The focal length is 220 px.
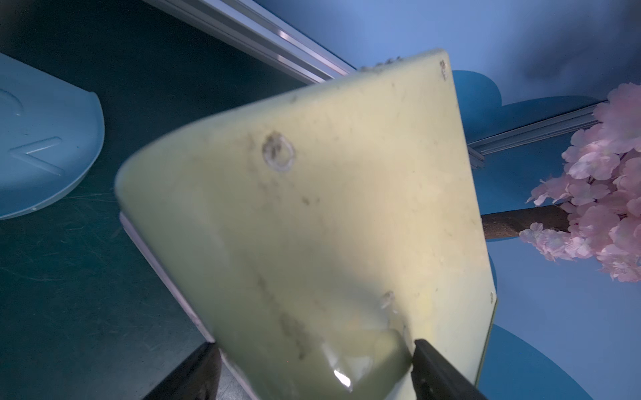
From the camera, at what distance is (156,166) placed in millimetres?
47

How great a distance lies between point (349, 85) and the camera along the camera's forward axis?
7.6cm

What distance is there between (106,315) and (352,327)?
0.782 feet

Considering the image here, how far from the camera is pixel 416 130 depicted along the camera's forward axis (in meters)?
0.11

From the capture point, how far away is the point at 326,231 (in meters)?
0.07

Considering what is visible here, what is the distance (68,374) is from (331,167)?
27.2cm

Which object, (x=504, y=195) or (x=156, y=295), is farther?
(x=504, y=195)

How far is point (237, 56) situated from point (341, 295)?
1.078ft

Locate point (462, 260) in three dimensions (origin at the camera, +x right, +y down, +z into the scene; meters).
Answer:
(0.098, 0.034, 0.152)

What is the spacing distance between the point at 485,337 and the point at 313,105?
219mm

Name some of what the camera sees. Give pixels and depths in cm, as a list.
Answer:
- drawer (312, 207): 6.5 cm

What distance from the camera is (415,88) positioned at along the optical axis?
10.9 centimetres

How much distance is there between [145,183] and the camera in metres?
0.05

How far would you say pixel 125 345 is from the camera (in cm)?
20.3

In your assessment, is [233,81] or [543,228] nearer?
[233,81]

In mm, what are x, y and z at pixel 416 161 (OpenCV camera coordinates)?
(48, -20, 108)

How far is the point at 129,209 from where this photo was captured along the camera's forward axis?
0.05 meters

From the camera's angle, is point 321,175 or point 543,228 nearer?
point 321,175
